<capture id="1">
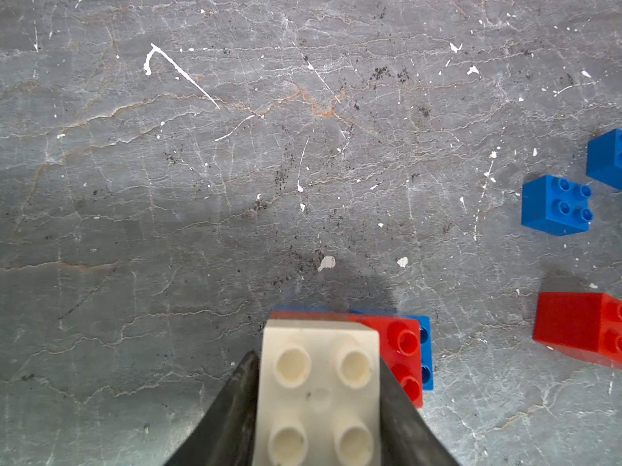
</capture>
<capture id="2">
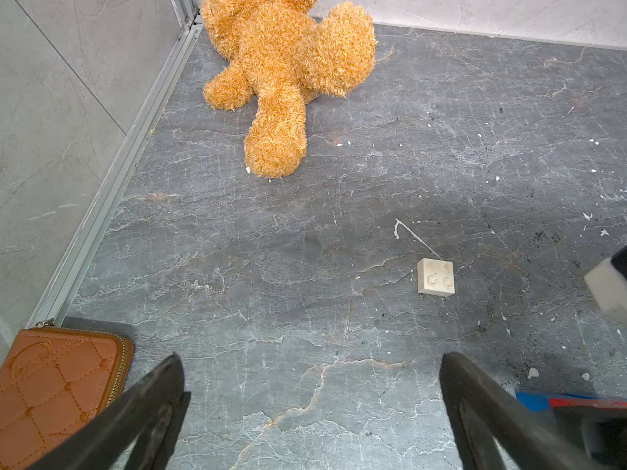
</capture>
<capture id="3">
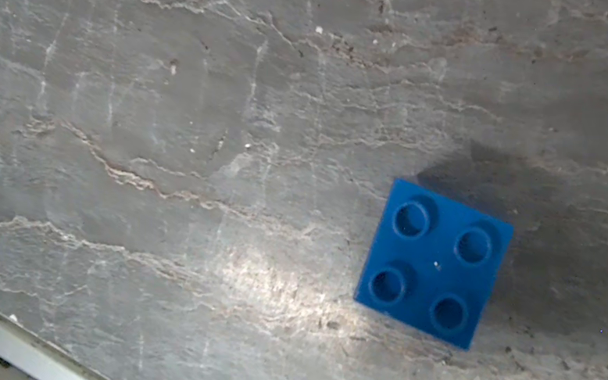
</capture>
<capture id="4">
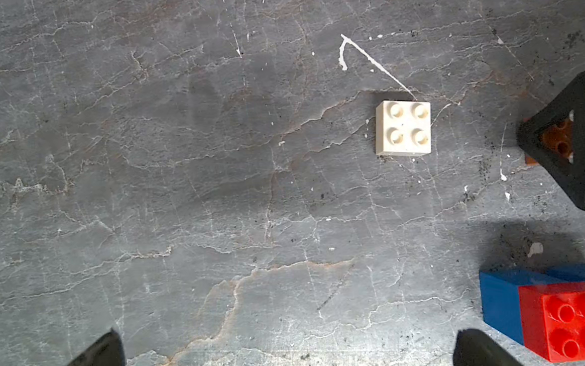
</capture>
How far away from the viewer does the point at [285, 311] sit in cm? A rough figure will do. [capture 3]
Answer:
18
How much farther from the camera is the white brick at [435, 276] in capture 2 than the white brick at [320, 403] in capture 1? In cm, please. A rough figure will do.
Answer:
20
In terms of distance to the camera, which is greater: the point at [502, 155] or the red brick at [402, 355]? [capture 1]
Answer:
point at [502, 155]
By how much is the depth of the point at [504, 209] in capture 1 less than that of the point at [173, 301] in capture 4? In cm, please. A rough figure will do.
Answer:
3
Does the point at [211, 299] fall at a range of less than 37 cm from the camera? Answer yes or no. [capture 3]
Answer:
yes
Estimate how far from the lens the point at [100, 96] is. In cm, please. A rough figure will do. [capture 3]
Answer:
20
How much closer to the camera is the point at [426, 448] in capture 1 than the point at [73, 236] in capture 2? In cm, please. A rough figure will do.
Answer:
30
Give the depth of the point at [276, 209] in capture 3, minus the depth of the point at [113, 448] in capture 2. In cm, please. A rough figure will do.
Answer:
12
